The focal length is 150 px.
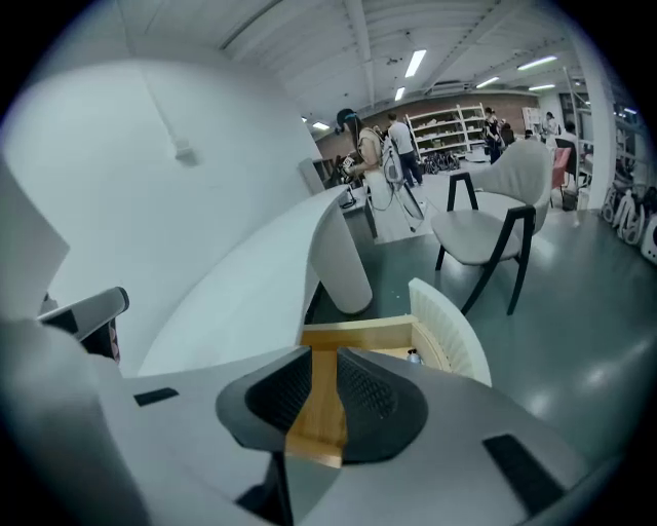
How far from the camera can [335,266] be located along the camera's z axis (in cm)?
84.1

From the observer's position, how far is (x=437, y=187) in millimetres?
2725

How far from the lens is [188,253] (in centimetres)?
52.6

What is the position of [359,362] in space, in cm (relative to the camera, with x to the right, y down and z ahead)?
(2.2, 5.8, 8.8)

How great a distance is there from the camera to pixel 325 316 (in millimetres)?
1141

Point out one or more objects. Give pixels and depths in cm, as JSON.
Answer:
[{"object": "makeup", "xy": [414, 357], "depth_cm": 26.1}]

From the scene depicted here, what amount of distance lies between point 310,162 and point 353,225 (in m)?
0.77

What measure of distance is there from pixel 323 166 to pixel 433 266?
1518mm

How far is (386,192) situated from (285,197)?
955 millimetres

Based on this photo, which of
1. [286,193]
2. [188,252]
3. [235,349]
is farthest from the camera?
[286,193]

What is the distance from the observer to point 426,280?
0.99 m

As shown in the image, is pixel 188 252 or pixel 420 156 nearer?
pixel 188 252

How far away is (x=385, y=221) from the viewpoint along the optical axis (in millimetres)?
1574

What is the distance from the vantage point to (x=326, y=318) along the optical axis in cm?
111.8

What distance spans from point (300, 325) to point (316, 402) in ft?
0.83

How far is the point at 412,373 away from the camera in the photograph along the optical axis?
64 mm

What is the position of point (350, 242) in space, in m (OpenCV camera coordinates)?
(0.138, -0.146, 0.845)

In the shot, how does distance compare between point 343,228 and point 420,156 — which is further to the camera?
point 420,156
